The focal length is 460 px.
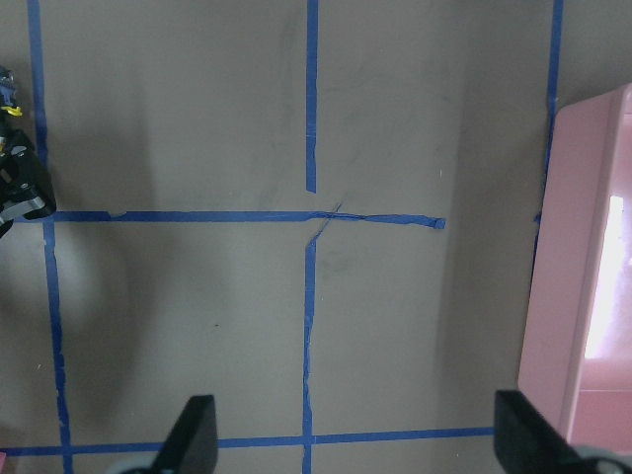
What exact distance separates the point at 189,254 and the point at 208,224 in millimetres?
34

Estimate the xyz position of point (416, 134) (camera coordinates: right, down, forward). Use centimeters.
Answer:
(9.5, -10.0, 44.0)

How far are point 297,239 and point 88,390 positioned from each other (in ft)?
0.831

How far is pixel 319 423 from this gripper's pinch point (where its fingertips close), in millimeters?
345

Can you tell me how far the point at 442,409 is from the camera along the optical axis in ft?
1.605

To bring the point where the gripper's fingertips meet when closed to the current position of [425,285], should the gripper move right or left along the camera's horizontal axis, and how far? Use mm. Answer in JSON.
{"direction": "right", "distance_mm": 97}

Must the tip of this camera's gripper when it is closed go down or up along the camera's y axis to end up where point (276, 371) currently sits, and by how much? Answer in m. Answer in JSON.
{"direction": "down", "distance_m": 0.077}

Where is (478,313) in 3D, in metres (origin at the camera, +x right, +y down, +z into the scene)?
(0.167, 0.078, 0.476)

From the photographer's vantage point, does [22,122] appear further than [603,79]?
No

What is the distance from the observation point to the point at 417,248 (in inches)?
18.04

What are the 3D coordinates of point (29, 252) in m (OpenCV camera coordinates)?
(-0.266, 0.012, 0.422)

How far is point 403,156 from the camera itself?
0.442m

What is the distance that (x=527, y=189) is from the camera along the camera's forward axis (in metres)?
0.460

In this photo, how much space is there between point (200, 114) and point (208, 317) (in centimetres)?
19.3

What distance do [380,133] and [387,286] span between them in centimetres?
15.1

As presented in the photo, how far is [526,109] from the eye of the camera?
1.464 ft

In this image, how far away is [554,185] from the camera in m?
0.442

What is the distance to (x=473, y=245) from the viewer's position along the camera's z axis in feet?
1.521

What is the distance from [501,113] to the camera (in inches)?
17.49

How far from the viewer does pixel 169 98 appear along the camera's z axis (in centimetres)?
41.2

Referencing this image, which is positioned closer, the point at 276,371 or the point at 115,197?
the point at 115,197

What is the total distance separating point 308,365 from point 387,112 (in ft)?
0.860

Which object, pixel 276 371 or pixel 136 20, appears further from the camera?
pixel 276 371

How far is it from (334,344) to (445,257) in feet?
0.469

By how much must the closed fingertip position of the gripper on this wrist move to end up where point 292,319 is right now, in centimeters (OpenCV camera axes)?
(-3.6, 2.3, 29.7)
